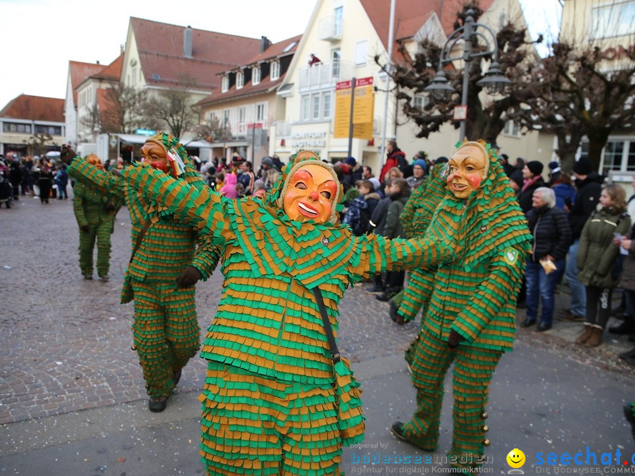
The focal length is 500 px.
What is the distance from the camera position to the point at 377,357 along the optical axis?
16.8 ft

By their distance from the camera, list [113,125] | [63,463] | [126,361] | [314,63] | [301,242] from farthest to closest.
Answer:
[113,125] > [314,63] > [126,361] > [63,463] > [301,242]

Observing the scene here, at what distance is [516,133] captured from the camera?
92.4 ft

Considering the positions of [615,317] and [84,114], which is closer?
[615,317]

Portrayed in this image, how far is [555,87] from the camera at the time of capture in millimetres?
11621

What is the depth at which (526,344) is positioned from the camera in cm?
584

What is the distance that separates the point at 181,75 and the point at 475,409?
36439 millimetres

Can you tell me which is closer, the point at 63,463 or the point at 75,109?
the point at 63,463

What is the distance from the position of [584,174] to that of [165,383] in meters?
6.64

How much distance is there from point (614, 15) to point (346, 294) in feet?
38.6

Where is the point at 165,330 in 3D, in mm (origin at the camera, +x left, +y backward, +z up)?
(1148, -3718, -702)

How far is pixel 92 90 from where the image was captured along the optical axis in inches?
2072

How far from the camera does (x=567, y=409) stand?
13.9 feet

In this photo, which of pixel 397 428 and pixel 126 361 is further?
pixel 126 361

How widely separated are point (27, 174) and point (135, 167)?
76.1 ft

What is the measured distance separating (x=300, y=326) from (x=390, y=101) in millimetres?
21179

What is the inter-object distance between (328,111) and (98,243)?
65.9 ft

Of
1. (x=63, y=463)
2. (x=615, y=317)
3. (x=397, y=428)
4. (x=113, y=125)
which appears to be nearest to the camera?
(x=63, y=463)

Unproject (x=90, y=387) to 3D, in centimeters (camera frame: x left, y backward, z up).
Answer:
(187, -402, -122)

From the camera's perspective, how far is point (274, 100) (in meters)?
30.9

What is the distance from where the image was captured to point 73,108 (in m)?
62.9

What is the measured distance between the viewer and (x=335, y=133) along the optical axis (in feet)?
53.1

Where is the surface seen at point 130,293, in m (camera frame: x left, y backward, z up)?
(1.52, -3.98, -0.45)
